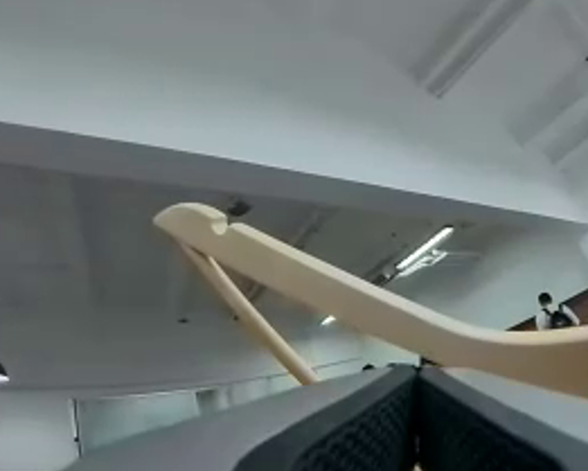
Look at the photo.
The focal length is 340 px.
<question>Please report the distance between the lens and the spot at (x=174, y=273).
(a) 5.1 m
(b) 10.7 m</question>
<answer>(a) 5.1 m</answer>
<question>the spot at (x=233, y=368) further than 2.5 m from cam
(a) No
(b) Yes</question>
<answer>(b) Yes</answer>
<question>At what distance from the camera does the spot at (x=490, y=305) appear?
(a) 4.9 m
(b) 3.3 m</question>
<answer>(a) 4.9 m</answer>
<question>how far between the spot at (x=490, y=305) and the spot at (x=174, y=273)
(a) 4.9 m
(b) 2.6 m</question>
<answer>(a) 4.9 m</answer>
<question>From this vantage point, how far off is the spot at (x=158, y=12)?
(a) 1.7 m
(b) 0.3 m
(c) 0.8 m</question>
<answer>(a) 1.7 m</answer>
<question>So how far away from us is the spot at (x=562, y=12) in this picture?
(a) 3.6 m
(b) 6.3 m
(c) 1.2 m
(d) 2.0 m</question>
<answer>(d) 2.0 m</answer>
